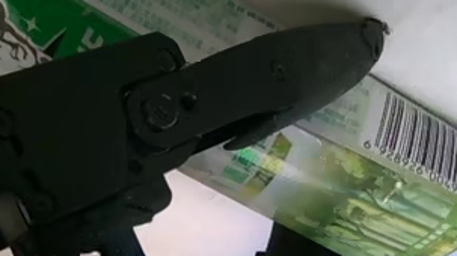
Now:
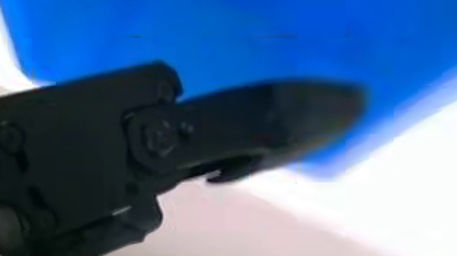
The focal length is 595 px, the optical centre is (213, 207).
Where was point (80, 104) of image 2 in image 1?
on the gripper
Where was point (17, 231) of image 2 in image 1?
on the gripper
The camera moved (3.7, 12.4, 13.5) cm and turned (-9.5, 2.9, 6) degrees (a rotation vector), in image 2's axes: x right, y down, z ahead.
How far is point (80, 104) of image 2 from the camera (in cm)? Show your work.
Same point in image 1: it moves with the camera, so can't triangulate
Estimated depth ≈ 8.1 cm
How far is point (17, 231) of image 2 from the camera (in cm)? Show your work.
Same point in image 1: it moves with the camera, so can't triangulate
Estimated depth ≈ 7.8 cm
